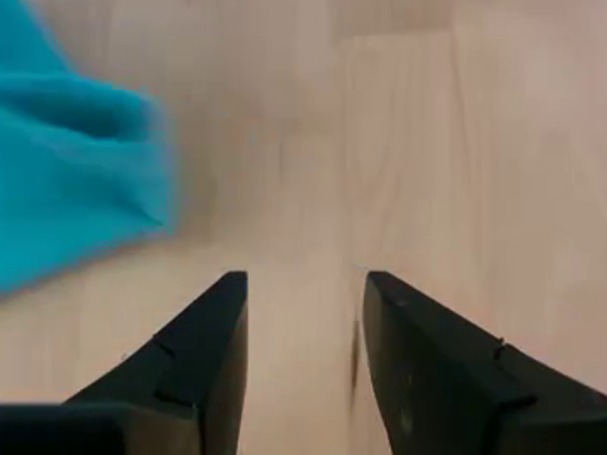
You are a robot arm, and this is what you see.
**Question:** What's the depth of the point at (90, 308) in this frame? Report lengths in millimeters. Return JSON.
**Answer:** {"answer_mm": 191}

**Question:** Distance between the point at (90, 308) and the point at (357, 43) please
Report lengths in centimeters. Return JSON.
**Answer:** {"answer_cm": 14.3}

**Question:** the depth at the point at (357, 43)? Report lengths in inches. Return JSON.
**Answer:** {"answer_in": 8.5}

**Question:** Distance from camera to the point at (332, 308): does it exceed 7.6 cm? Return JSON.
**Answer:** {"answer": true}

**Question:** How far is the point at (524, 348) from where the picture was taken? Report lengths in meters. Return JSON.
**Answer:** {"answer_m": 0.179}

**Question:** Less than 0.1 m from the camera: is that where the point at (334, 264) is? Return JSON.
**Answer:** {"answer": false}

